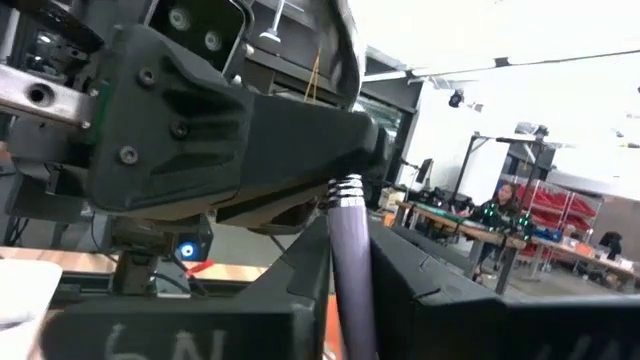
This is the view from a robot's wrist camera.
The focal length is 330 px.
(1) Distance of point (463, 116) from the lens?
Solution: 471.3 cm
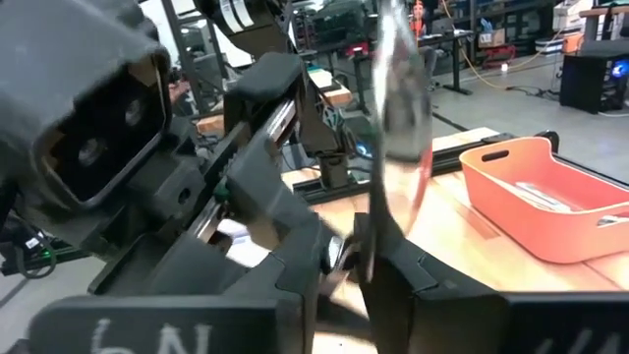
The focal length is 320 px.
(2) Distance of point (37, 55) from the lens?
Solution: 8.2 cm
